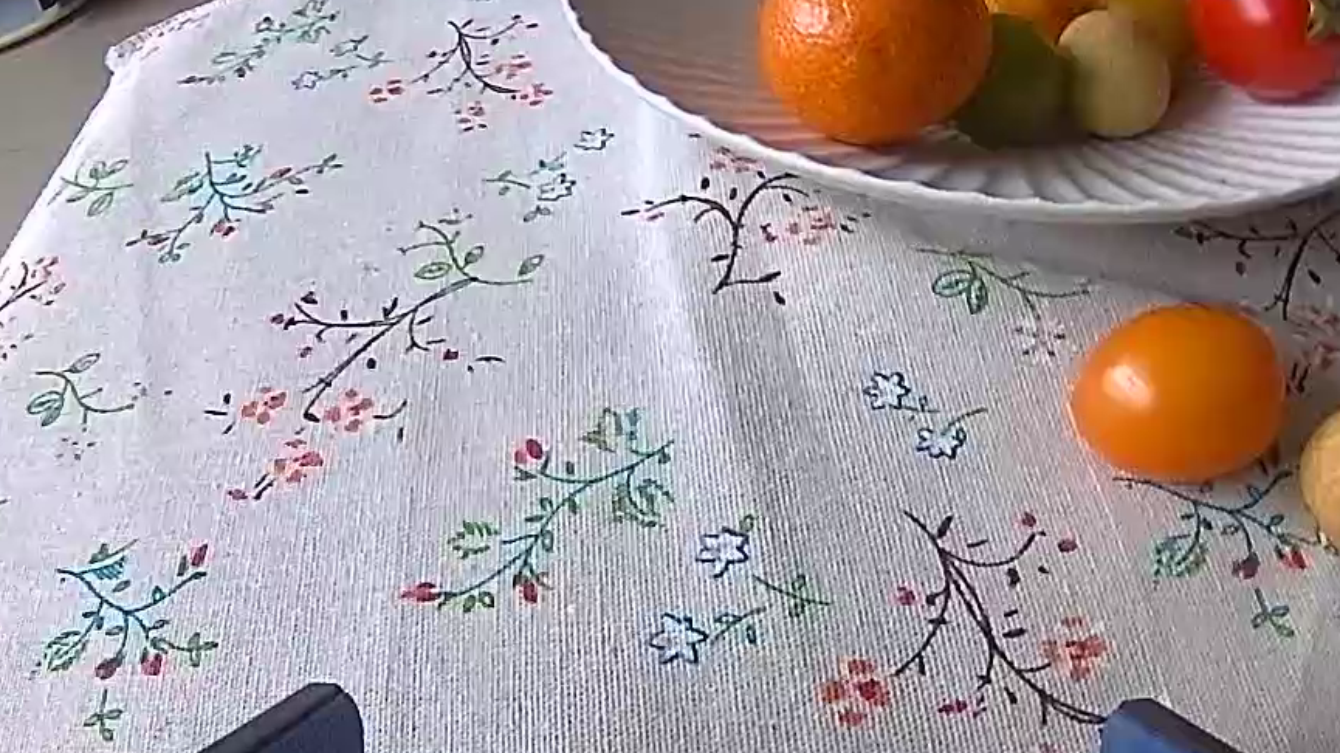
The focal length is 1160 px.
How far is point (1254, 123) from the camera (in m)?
0.221
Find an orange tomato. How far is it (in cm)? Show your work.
Pixel: (1175, 392)
Endpoints: (1177, 306), (1177, 481)
Size in pixels = 481 − 306 = 175 px
Physical size ≈ 2.9 cm
Depth = focal length × physical size / size in pixels = 1160 × 2.9 / 175 = 19.2 cm
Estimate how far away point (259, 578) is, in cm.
19.1
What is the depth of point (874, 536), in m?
0.189
